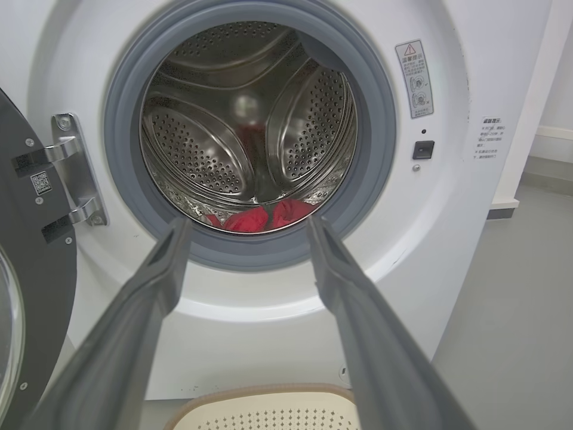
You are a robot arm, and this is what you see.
**Tell me the distance between the camera and the point at column 395, row 239. Report lengths in meters.**
Around 0.432 meters.

**Range to the point at column 214, row 178 (meters)?**
I'd say 0.767 meters.

**How far is it from the point at column 214, row 178 over to the point at column 154, row 402 (meters)?**
They're about 0.516 meters apart.

**Pick the farther one: the point at column 154, row 402 or the point at column 542, row 276.**
The point at column 542, row 276 is farther.

**how far away is the point at column 484, row 177 from the camera in this shot
Report lengths in meters.**
I'd estimate 0.379 meters.

**distance from camera to the point at column 77, row 112 (meters)?**
Roughly 0.298 meters.

**What's the camera depth reading for the point at column 298, row 261 (meters)?**
Around 0.434 meters.

